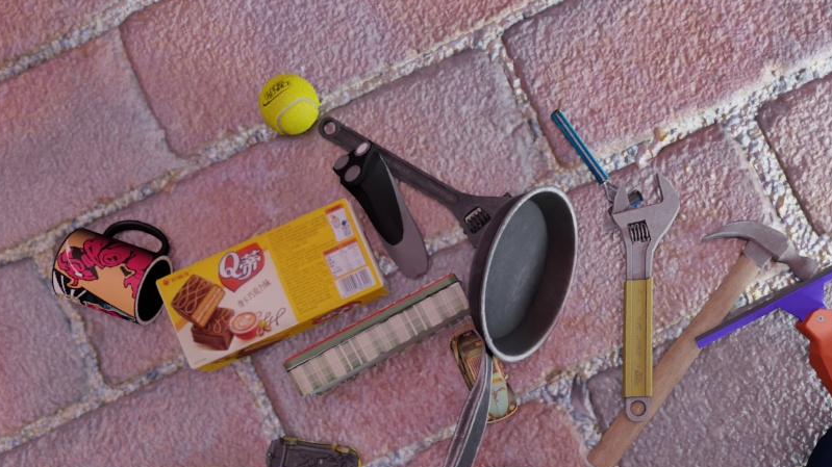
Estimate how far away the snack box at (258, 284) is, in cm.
106.0
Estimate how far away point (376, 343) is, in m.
1.002
